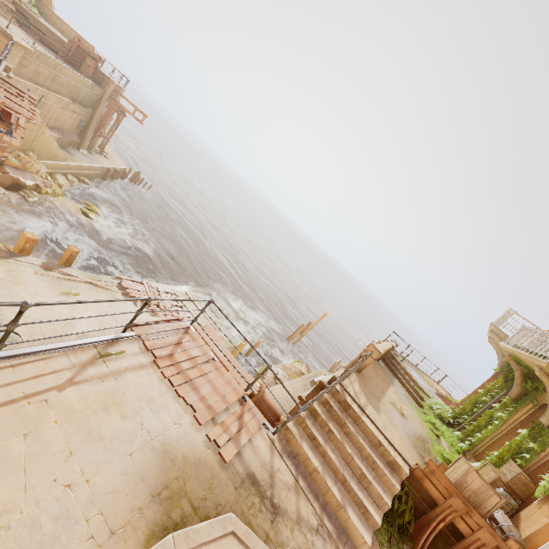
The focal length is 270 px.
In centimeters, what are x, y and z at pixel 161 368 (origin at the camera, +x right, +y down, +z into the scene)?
(-224, 187, 546)

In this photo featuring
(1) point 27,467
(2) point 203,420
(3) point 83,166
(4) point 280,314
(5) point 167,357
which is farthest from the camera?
(4) point 280,314

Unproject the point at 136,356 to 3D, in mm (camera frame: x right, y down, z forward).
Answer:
(-2645, 1574, 5273)

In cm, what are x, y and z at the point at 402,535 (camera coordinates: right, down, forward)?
(303, 618, 650)

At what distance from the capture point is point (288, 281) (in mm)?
61406

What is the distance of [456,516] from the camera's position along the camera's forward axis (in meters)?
6.32

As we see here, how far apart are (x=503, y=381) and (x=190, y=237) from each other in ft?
114

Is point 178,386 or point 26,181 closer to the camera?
point 178,386

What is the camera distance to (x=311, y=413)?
7.12 m

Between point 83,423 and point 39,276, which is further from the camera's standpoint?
point 39,276

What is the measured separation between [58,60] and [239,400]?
2790cm

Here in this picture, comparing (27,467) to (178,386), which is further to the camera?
(178,386)

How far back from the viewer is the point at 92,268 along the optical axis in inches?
695

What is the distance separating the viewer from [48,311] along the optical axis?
9852mm

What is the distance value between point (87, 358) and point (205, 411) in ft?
7.57

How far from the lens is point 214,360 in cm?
685

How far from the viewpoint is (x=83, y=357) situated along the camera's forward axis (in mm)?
4492

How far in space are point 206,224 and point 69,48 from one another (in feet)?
95.9

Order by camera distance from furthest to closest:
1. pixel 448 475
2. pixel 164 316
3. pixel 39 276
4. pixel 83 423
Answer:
pixel 164 316, pixel 39 276, pixel 448 475, pixel 83 423

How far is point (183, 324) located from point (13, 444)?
160 inches

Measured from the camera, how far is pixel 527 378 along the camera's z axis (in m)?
10.6

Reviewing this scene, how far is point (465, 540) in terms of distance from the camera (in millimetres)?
6184

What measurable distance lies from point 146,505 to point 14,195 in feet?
67.7
